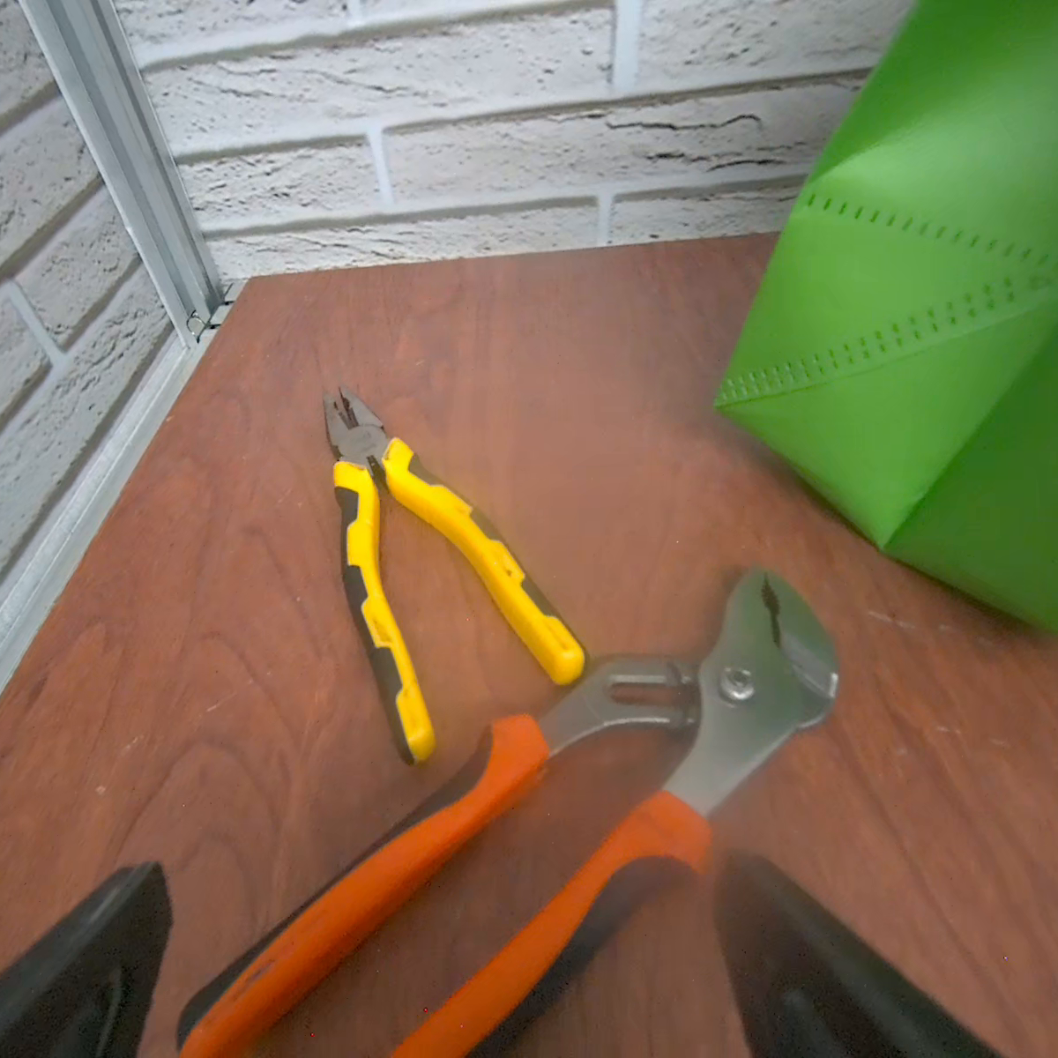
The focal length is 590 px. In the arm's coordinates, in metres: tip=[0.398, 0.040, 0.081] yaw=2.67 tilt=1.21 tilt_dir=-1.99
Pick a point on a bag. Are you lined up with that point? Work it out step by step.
Bag: at (1020, 365)
Where the gripper would land if it went straight down: (480, 958)
Error right in the image ≈ 0.150 m
Error up in the image ≈ 0.109 m
Image right, in the arm's axes = (cos(yaw), sin(yaw)) = (cos(2.67), sin(2.67)) = (-0.891, 0.454)
Image up, in the arm's axes = (-sin(yaw), cos(yaw)) = (-0.454, -0.891)
Move = error right × image right + error up × image up = 0.150 × (-0.891, 0.454) + 0.109 × (-0.454, -0.891) = (-0.183, -0.029) m
Goal = tip + move = (0.398, 0.040) + (-0.183, -0.029) = (0.215, 0.011) m
Length of the move = √((-0.183)² + (-0.029)²) = 0.185 m
Lined up (within 0.02 m)? 0.185 ≥ 0.02, so no
